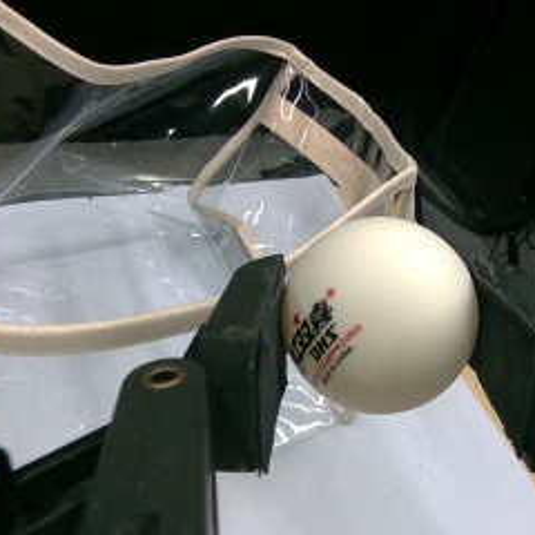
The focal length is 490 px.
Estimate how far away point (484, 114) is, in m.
1.442
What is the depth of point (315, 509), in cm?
31.5
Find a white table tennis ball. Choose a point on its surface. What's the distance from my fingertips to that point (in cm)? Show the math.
Where the fingertips would meet: at (376, 295), depth ≈ 11.2 cm
White table tennis ball: at (380, 317), depth ≈ 8.4 cm
Ahead = object depth − fingertip depth = 8.4 − 11.2 = -2.8 cm
Right of the fingertips ≈ -0.2 cm
Down from the fingertips ≈ 0.2 cm
Straight-line distance = √(ahead² + right² + down²) = √((-2.8)² + (-0.2)² + 0.2²) = 2.8 cm
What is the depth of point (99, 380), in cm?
32.6
